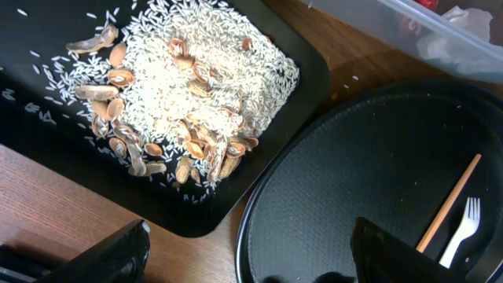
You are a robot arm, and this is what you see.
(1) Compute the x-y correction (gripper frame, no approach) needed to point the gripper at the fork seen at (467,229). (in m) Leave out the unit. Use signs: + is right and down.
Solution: (0.278, 0.172)
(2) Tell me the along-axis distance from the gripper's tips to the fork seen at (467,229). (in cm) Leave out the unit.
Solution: 17.4
